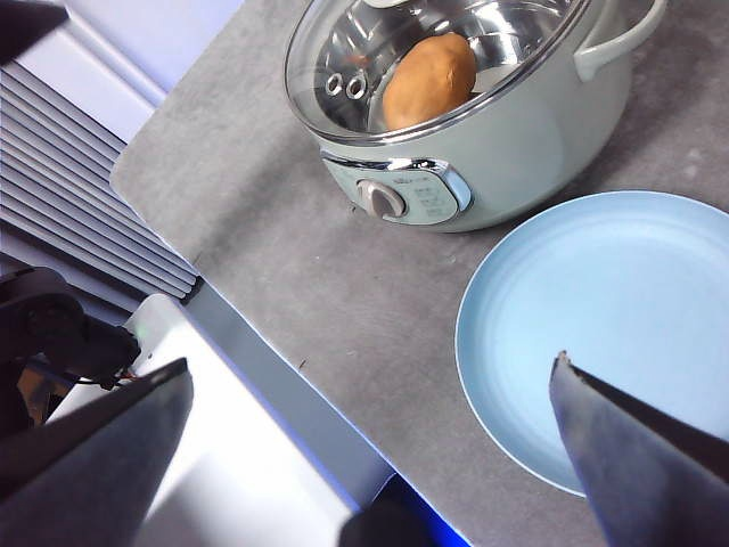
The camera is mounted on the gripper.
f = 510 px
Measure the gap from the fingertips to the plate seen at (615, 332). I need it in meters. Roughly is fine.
0.26

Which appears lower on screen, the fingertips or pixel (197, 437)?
pixel (197, 437)

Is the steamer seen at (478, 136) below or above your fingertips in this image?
above

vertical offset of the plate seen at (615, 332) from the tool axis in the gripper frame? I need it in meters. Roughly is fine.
0.09 down

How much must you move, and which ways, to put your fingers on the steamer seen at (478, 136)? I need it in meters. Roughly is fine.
0.07 to the right; 0.04 up; 0.21 forward

